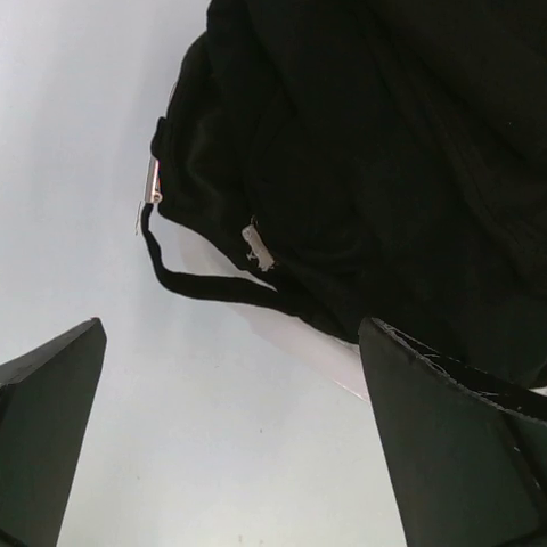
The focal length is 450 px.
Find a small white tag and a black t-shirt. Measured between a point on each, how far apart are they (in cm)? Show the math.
Small white tag: at (256, 246), depth ~ 22.9 cm
Black t-shirt: at (414, 149), depth ~ 18.8 cm
Gap across the image ~ 7.5 cm
Depth gap = 22.9 - 18.8 = 4.1 cm
Straight-line distance = sqrt(gap across the image**2 + depth gap**2) = sqrt(7.5**2 + 4.1**2) = 8.5 cm
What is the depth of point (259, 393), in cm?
32.1
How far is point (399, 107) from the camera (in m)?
0.182
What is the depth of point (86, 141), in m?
0.339
